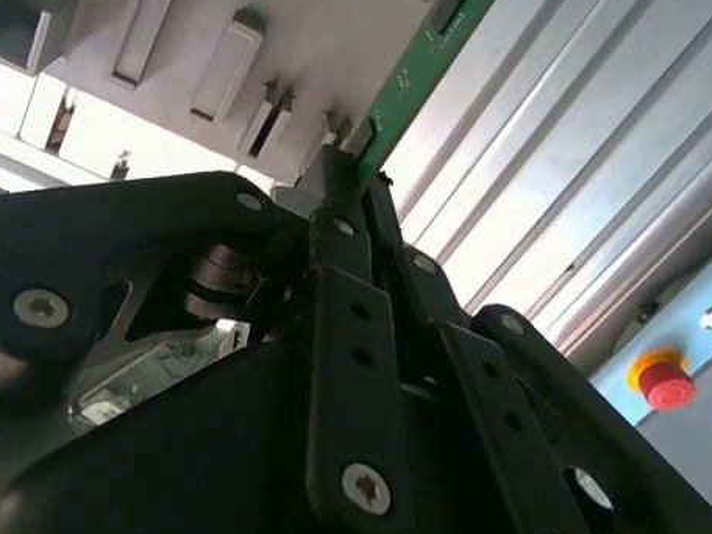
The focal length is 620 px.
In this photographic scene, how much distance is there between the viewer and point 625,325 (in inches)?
16.93

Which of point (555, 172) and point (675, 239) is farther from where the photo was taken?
point (675, 239)

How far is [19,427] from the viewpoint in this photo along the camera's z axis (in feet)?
0.230

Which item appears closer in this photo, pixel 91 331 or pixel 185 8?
pixel 91 331

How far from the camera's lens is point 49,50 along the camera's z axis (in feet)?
0.889

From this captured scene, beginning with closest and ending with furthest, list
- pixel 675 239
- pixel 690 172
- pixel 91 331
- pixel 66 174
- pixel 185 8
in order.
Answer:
1. pixel 91 331
2. pixel 185 8
3. pixel 66 174
4. pixel 690 172
5. pixel 675 239

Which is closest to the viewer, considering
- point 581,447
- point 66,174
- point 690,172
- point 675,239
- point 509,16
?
point 581,447

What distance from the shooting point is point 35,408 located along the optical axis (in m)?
0.072

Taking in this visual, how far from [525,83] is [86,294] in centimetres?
30.1

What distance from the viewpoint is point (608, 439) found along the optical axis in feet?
0.355

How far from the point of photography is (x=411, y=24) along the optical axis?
0.303m

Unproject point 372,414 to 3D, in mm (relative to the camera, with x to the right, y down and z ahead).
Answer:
(2, 18, 79)

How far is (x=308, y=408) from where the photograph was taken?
7.6 centimetres

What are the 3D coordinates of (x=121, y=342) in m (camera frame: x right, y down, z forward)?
(-0.038, 0.012, 0.099)

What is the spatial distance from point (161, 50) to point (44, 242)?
0.248 meters

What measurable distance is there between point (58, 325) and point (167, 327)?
3.7cm

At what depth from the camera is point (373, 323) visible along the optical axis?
96mm

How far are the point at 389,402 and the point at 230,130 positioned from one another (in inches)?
10.57

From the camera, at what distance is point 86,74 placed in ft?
0.993

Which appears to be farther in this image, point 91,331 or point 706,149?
point 706,149

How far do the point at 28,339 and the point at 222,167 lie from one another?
0.290 m

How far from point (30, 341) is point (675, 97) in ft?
1.178

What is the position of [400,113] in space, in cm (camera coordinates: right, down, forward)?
(1.1, -3.9, 15.6)
